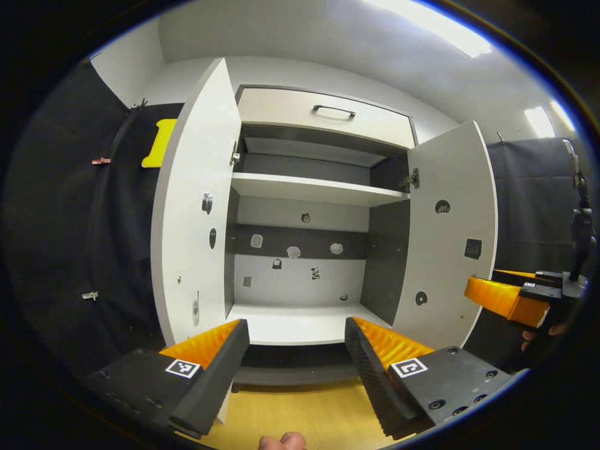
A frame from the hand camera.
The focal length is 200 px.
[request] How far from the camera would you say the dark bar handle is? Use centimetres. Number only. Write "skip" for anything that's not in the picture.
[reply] 16.9
